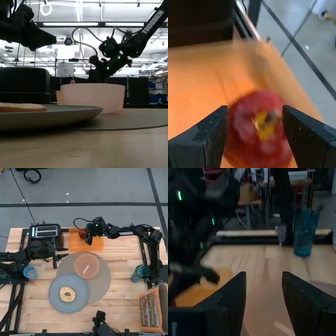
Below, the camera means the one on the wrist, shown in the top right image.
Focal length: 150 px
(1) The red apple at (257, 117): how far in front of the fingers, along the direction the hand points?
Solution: 0.8 cm in the pointing direction.
